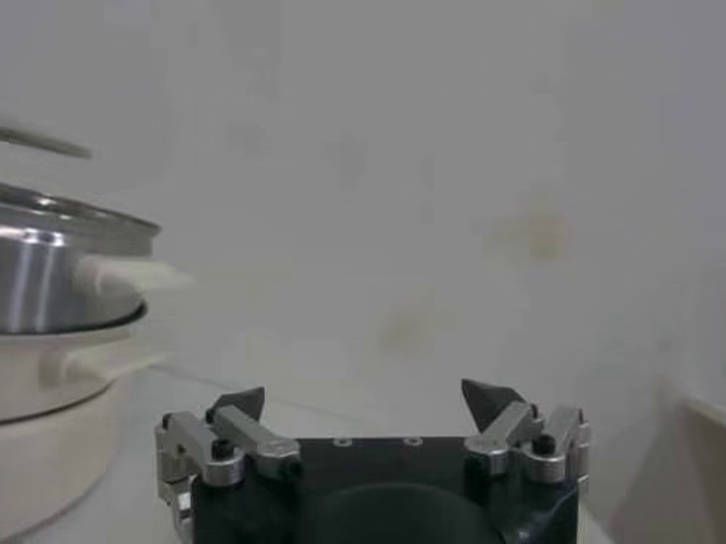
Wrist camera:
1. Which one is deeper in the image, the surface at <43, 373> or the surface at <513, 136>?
the surface at <513, 136>
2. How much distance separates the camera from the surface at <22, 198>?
48.5 cm
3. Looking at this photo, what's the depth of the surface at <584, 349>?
67.0 cm
